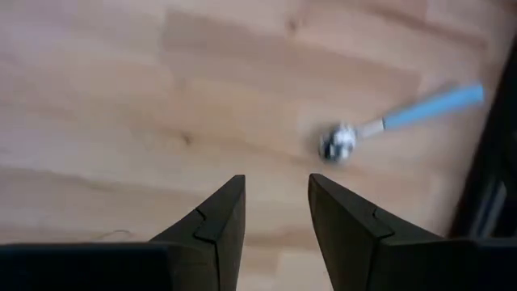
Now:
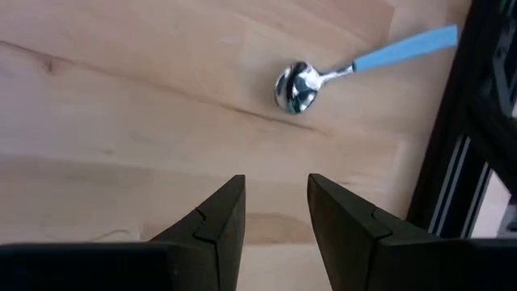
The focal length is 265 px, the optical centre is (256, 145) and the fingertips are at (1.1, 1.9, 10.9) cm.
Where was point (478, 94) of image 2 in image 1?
[511, 137]
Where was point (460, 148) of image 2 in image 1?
[495, 185]
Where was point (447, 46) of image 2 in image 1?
[475, 101]
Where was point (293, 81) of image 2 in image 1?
[332, 138]
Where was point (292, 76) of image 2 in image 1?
[331, 134]
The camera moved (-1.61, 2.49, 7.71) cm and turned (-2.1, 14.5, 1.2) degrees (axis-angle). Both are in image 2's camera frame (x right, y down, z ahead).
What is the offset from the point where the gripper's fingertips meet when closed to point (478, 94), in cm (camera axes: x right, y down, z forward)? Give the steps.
Same point in image 1: (511, 137)
Lens distortion: small
With the camera's turn undone = (511, 137) rotated by (2.1, -14.5, -1.2) degrees = (405, 126)
Parallax in x = 405 - 478 = -73 px
Pixels from centre = 405 - 256 = 149 px
Depth = (focal length × move right - pixels from centre × move ahead) / parallax = (265 × (-1.61) - 149 × 7.71) / (-73) = (-426.65 - 1148.79) / (-73) = -1575.44 / (-73) = 21.6 cm
Right of the camera ≈ 18.4 cm
Down from the camera ≈ -4.2 cm
Offset = (right, down, depth) - fingertips = (18.4, -4.2, 21.6) - (1.1, 1.9, 10.9) = (17.3, -6.1, 10.7) cm
Between the fingers? no
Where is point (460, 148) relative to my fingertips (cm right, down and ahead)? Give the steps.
Same point in image 1: (495, 185)
Lens distortion: small
With the camera's turn undone = (495, 185) rotated by (2.1, -14.5, -1.2) degrees = (394, 166)
Parallax in x = 394 - 460 = -66 px
Pixels from centre = 394 - 256 = 138 px
Depth = (focal length × move right - pixels from centre × move ahead) / parallax = (265 × (-1.61) - 138 × 7.71) / (-66) = (-426.65 - 1063.98) / (-66) = -1490.63 / (-66) = 22.6 cm
Right of the camera ≈ 17.6 cm
Down from the camera ≈ 0.3 cm
Offset = (right, down, depth) - fingertips = (17.6, 0.3, 22.6) - (1.1, 1.9, 10.9) = (16.5, -1.6, 11.7) cm
Between the fingers? no
